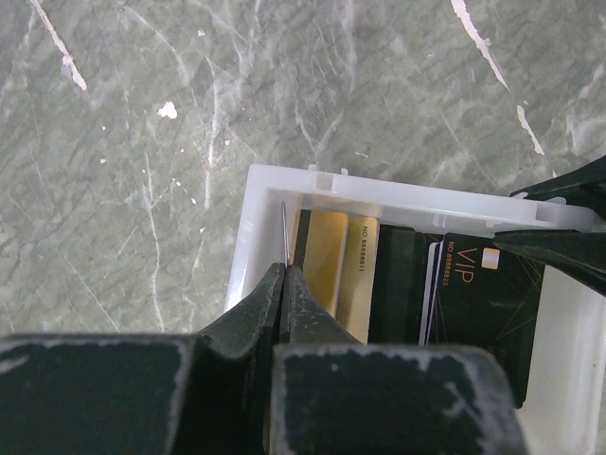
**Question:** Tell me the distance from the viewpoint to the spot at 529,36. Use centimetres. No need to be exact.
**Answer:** ~20 centimetres

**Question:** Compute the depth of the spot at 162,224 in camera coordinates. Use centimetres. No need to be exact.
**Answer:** ~26 centimetres

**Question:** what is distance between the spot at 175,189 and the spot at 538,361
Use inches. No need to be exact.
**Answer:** ~10 inches

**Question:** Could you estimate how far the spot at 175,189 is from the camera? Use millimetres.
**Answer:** ~257 millimetres

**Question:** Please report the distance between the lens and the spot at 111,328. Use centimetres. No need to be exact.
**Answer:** ~29 centimetres

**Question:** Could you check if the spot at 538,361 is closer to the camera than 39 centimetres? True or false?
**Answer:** true

